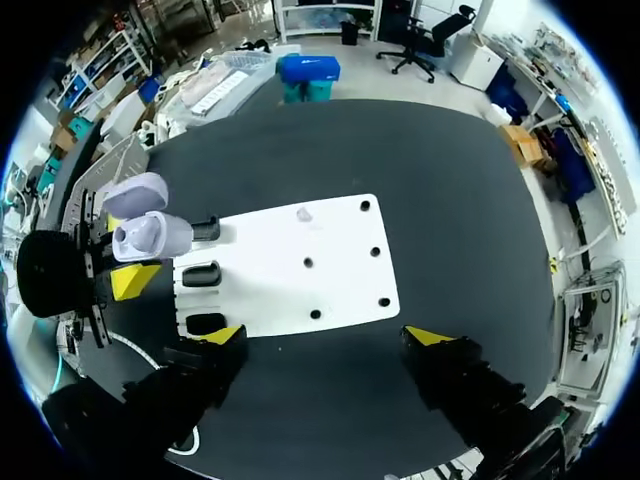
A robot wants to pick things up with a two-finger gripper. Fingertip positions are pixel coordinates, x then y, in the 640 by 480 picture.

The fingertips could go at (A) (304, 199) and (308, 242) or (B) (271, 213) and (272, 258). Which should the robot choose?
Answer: A

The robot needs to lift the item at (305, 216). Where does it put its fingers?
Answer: [[301, 232], [310, 207]]

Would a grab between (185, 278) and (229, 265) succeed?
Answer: Yes

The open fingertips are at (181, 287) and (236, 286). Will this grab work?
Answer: Yes

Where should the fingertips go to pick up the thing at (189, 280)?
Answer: [[204, 259], [209, 296]]

